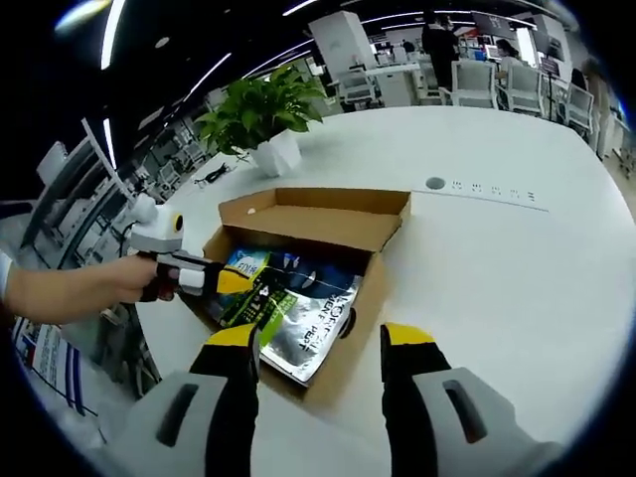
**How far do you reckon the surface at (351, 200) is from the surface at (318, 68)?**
5786 millimeters

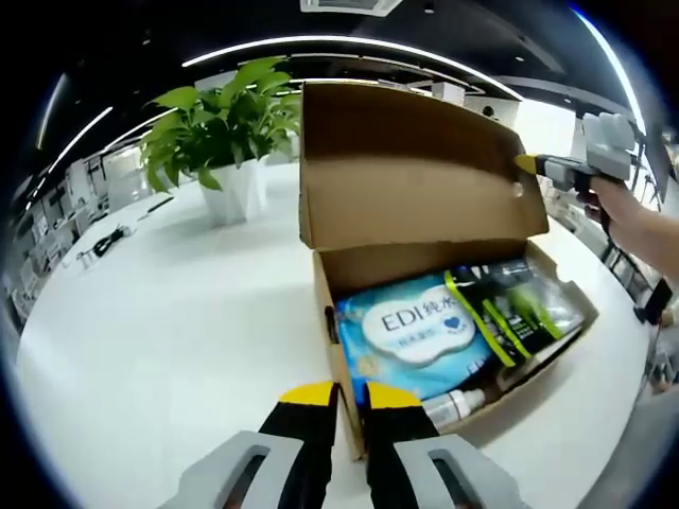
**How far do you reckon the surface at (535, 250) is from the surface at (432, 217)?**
177 millimeters

